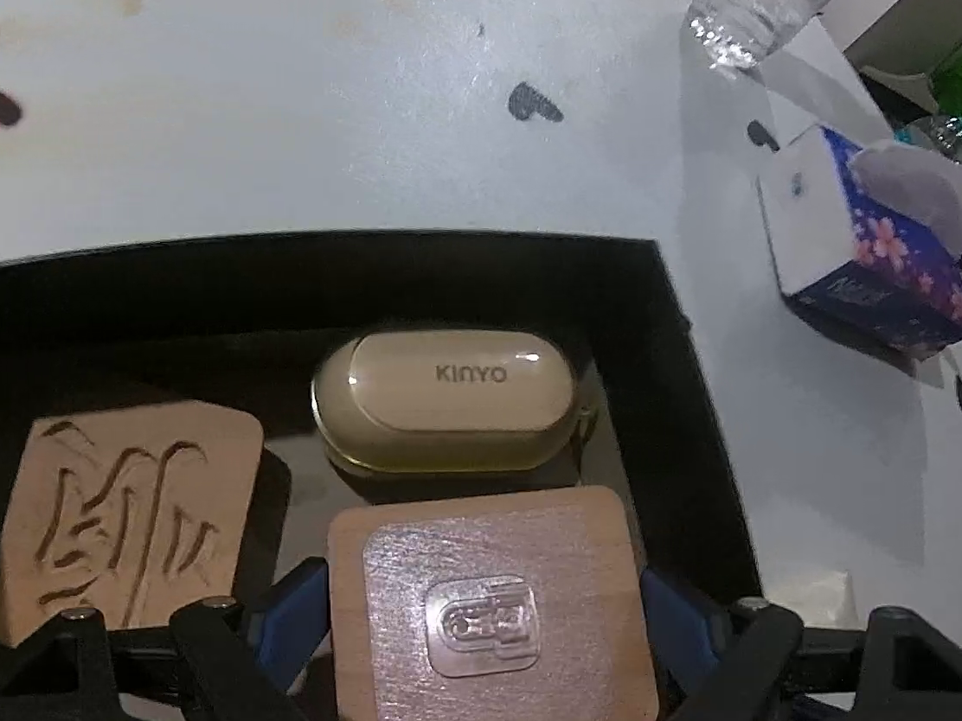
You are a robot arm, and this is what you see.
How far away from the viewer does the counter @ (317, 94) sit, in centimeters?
22.4 centimeters.

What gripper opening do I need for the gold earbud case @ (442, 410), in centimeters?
3.8 centimeters.

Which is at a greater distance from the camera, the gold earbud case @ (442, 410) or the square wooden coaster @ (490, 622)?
The gold earbud case.

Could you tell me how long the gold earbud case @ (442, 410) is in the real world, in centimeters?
7.0 centimeters.

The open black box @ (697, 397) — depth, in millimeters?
157 millimeters.

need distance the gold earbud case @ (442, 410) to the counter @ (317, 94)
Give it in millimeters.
151 millimeters.

